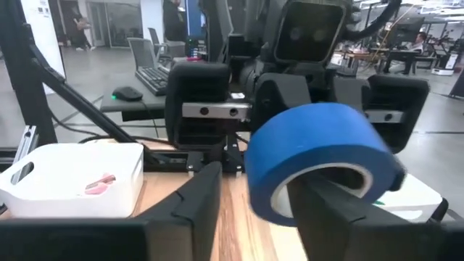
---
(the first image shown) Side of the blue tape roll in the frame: right.
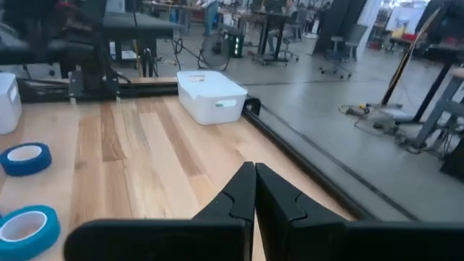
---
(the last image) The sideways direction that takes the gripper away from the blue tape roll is right.
